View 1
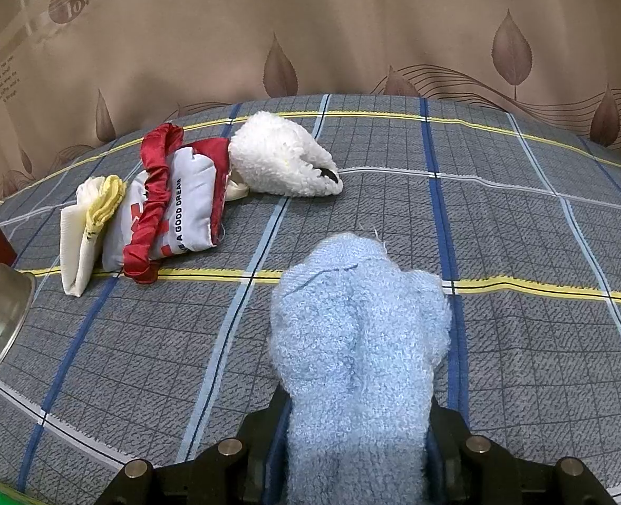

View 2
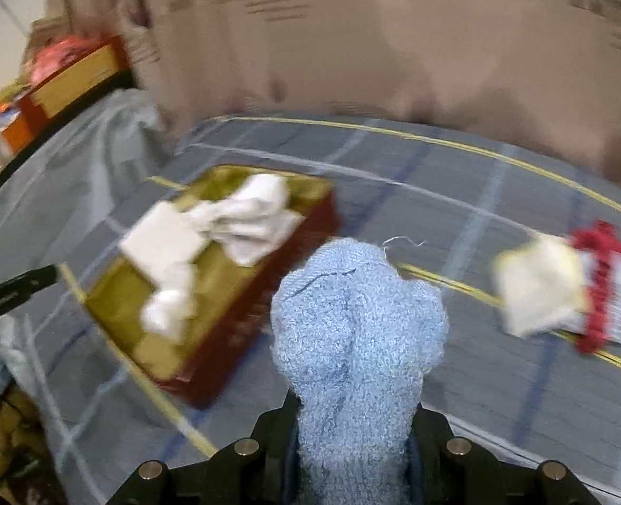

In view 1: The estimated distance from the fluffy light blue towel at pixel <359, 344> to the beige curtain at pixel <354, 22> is 0.336 meters.
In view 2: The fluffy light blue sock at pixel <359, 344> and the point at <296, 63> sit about 0.535 meters from each other.
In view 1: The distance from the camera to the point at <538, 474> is 0.051 meters.
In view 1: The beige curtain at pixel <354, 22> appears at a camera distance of 0.283 meters.
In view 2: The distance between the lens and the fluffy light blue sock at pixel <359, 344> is 0.091 meters.
